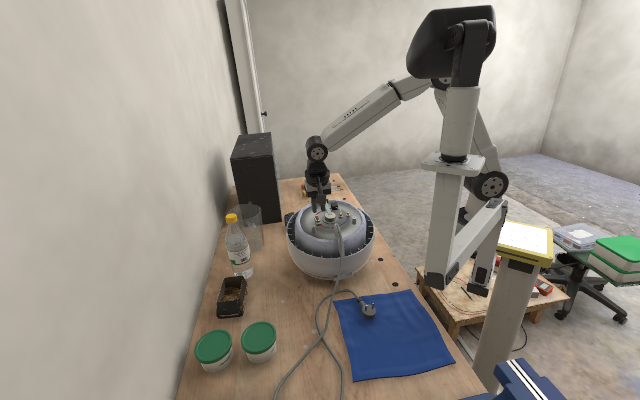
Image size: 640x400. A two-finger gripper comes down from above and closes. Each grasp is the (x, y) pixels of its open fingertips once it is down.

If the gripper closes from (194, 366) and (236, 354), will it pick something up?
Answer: Yes

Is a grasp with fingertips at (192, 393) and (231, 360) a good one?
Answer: No

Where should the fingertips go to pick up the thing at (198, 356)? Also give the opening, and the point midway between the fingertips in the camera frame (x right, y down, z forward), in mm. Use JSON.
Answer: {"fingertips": [[195, 361], [236, 349]], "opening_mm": 90, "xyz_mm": [-235, 352, 641]}

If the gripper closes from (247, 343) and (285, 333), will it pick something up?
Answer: No

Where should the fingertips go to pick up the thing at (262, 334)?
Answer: [[241, 352], [279, 338]]

